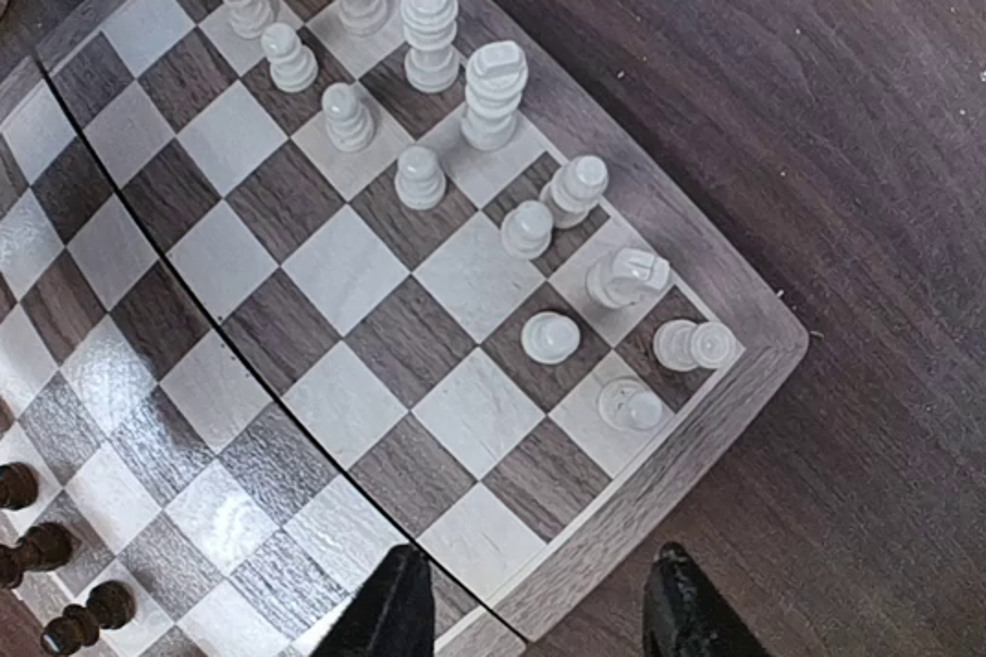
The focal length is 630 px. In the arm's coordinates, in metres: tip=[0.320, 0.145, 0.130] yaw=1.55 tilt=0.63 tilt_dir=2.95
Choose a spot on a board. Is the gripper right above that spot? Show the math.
Board: at (374, 315)
Going straight down, the gripper lands at: (499, 477)
Offset right in the picture ≈ -0.039 m
Offset up in the picture ≈ 0.051 m
Picture right, in the arm's axes = (cos(yaw), sin(yaw)) = (cos(1.55), sin(1.55)) = (0.021, 1.000)
Picture up, in the arm's axes = (-sin(yaw), cos(yaw)) = (-1.000, 0.021)
Move = offset right × picture right + offset up × picture up = -0.039 × (0.021, 1.000) + 0.051 × (-1.000, 0.021) = (-0.052, -0.038) m
New position = tip + move = (0.320, 0.145) + (-0.052, -0.038) = (0.268, 0.107) m
Length of the move = √((-0.052)² + (-0.038)²) = 0.064 m
Lined up (within 0.02 m)? 0.064 ≥ 0.02, so no
